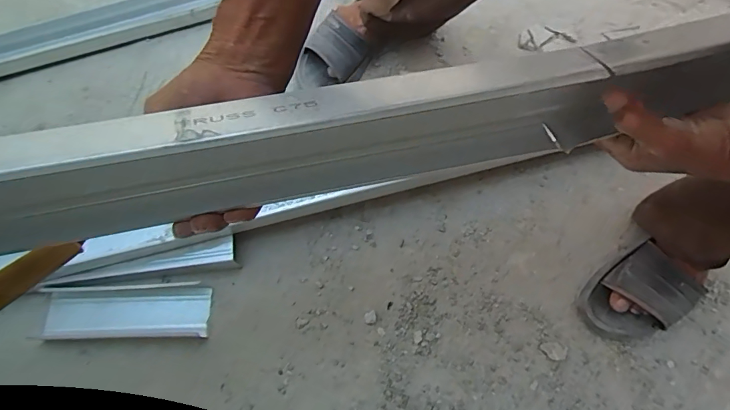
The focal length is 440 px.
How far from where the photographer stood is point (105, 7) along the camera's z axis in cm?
88.7

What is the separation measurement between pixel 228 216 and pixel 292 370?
409 mm

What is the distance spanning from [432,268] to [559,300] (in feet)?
0.637

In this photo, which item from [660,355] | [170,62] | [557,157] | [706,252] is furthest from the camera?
[170,62]

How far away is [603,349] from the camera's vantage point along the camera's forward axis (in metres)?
0.641

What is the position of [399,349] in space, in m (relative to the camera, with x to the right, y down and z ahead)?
(0.051, 0.215, 0.657)

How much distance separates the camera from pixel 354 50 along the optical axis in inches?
30.66

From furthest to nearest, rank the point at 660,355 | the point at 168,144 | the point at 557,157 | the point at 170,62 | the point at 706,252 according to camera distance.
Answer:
the point at 170,62 > the point at 557,157 > the point at 660,355 > the point at 706,252 > the point at 168,144

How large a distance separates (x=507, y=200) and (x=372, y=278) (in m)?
0.256

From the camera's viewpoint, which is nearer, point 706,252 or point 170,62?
point 706,252

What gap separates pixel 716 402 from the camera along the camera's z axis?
1.996 ft

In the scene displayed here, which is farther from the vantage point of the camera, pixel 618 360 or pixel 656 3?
pixel 656 3

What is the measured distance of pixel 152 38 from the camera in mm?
844

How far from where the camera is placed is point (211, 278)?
689 mm

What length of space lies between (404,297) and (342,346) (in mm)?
119

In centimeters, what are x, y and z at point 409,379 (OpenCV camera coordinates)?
(6.5, 25.4, 64.3)

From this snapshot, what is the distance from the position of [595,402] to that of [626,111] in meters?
0.466

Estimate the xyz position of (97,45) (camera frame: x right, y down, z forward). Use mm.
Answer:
(-516, -308, 853)

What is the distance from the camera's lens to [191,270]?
0.686 metres

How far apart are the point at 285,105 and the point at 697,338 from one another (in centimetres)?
69.3

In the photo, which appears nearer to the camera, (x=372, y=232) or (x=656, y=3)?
(x=372, y=232)

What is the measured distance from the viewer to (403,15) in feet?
2.277

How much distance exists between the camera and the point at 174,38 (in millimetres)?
844
